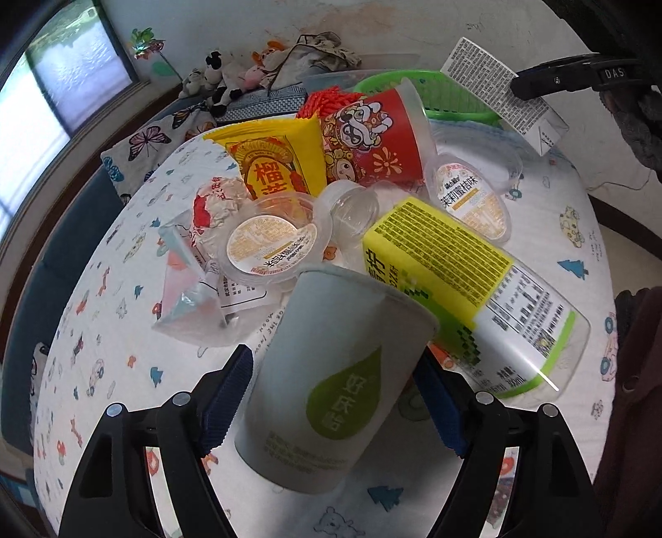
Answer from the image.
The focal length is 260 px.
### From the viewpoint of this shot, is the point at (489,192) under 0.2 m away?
yes

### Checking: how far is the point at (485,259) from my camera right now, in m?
0.092 m

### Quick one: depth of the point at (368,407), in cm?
7.9 cm

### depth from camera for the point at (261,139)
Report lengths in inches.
5.2 in

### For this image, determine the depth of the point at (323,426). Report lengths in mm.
76 mm

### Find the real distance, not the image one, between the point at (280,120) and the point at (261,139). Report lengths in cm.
1.6 cm

